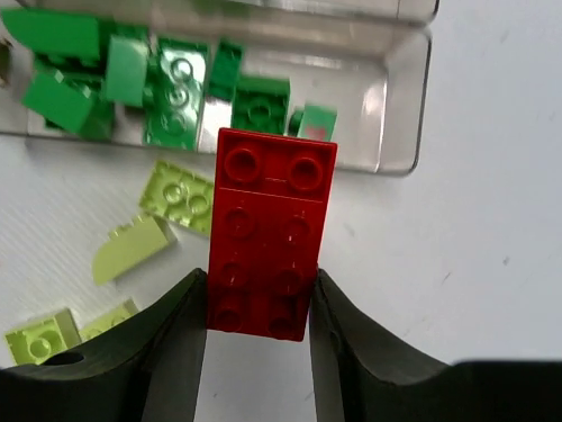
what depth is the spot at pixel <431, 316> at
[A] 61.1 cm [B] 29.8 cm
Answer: B
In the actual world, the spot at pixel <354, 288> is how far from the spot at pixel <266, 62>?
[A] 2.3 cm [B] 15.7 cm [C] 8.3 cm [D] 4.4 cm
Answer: B
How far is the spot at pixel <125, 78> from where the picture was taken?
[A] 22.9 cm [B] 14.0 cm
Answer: A
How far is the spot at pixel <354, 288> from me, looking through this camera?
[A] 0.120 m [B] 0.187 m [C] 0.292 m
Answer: C
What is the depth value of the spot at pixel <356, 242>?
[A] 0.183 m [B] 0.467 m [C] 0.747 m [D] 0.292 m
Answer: D
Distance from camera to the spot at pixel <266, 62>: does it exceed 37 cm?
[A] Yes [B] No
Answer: B
